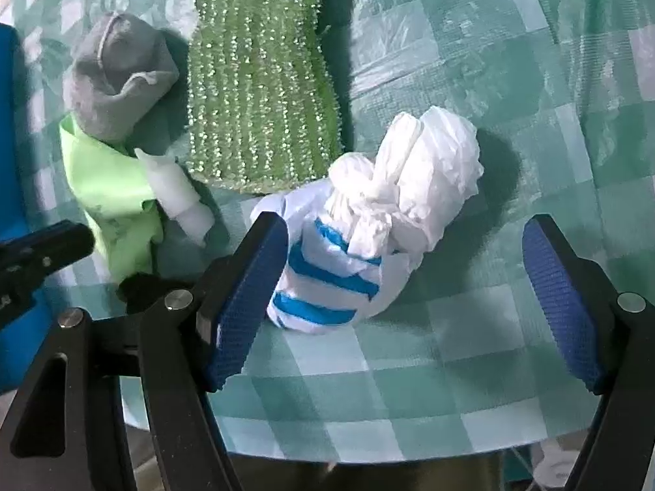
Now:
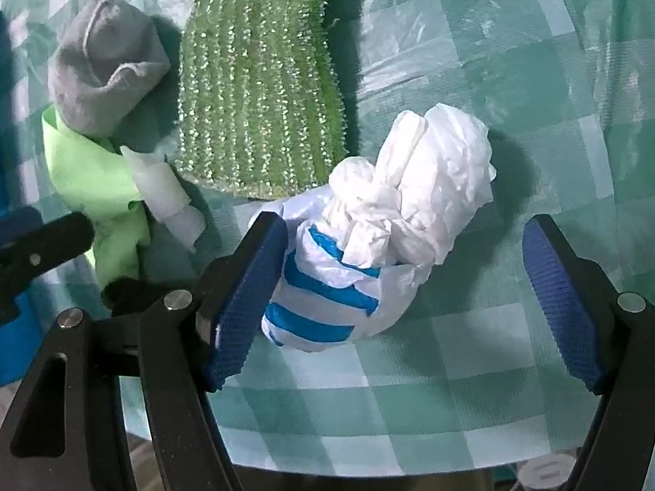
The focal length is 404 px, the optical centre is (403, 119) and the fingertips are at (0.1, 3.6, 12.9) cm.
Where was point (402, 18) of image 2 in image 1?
[388, 23]
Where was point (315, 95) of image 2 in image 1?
[312, 96]
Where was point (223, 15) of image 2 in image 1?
[226, 26]
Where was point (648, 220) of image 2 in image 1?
[629, 204]
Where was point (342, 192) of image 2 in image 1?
[343, 186]
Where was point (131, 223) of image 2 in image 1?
[145, 221]
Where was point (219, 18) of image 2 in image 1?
[223, 29]
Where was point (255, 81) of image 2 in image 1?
[258, 85]
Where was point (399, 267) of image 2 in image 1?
[397, 255]
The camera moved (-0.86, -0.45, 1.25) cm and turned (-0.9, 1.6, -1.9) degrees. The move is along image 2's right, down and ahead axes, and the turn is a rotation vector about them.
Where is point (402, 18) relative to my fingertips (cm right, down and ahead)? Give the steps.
In image 1: (388, 23)
Lens distortion: small
Without the rotation = (388, 23) rotated by (0.9, -1.6, 1.9) degrees = (380, 16)
Parallax in x = 380 - 402 = -22 px
Pixels from centre = 380 - 403 = -23 px
Depth = (focal length * move right - pixels from centre * move ahead) / parallax = (404 * (-0.86) - (-23) * 1.25) / (-22) = (-347.44 - (-28.75)) / (-22) = -318.69 / (-22) = 14.5 cm
Right of the camera = (x - centre x) * depth / focal length = (402 - 403) * 14.5 / 404 = 0.0 cm
Down from the camera = (y - centre y) * depth / focal length = (18 - 119) * 14.5 / 404 = -3.6 cm
From the fingertips = (right, down, depth) - fingertips = (0.0, -3.6, 14.5) - (0.1, 3.6, 12.9) = (-0.1, -7.2, 1.6) cm
Between the fingers? no
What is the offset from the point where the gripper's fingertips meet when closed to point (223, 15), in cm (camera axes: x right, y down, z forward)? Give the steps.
In image 1: (226, 26)
Lens distortion: too large to triangulate
Depth by eye: about 14.9 cm
Right of the camera: about -7.4 cm
Down from the camera: about -4.2 cm
From the fingertips = (right, down, depth) - fingertips = (-7.4, -4.2, 14.9) - (0.1, 3.6, 12.9) = (-7.5, -7.8, 2.0) cm
Between the fingers? no
